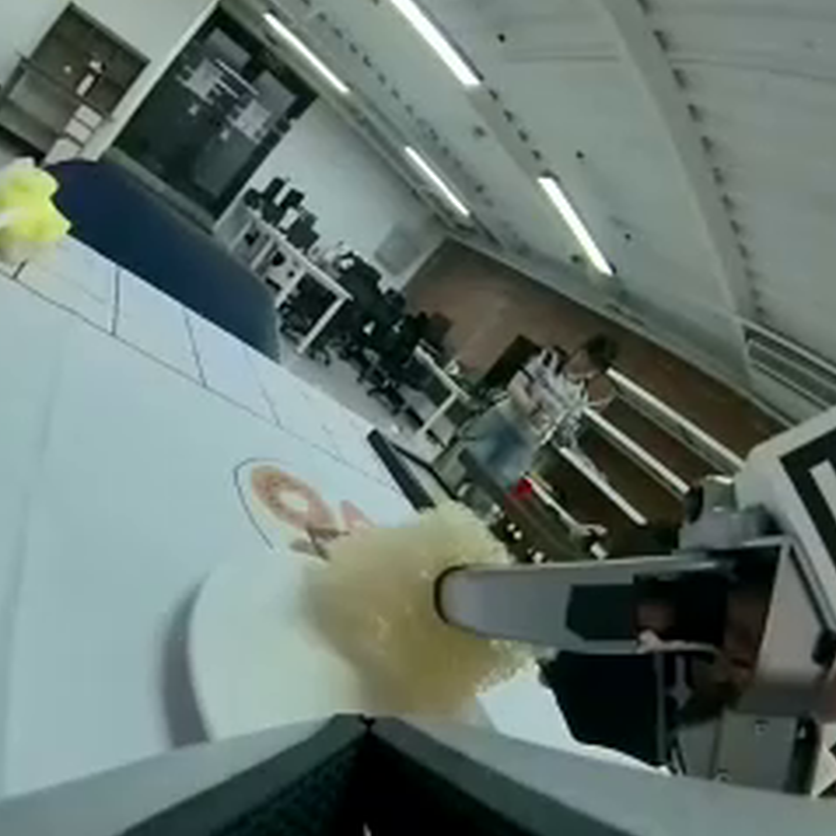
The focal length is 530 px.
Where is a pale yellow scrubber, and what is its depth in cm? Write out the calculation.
Position in the image: (376, 613)
Edge pixels: (369, 529), (480, 691)
Size in the image = sqrt((480 - 369)**2 + (691 - 529)**2) = 196 px
True size ~ 8.3 cm
Depth = focal length * true size / size in the image = 530 * 8.3 / 196 = 22.4 cm
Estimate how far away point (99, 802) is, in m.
0.065
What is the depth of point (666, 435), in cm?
399.4
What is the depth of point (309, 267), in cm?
413.6
